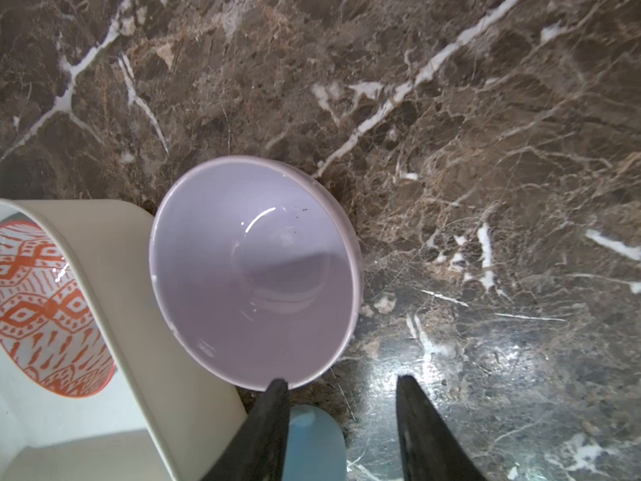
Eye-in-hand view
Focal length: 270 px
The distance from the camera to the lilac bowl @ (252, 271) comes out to 0.19 m.
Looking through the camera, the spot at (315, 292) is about 0.18 m away.
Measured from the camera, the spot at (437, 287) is 0.17 m away.
